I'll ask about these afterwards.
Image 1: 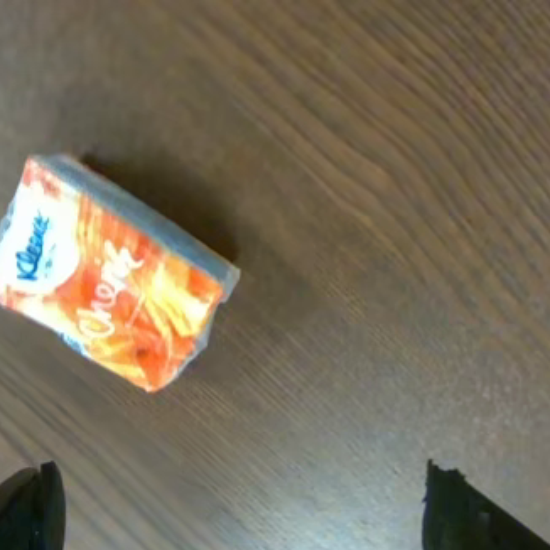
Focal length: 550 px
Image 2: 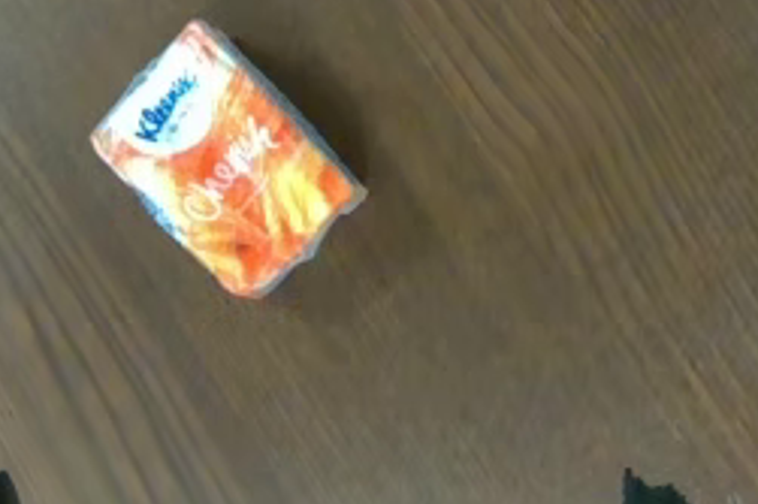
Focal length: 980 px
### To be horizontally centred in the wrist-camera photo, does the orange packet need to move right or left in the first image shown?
right

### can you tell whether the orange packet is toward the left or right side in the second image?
left

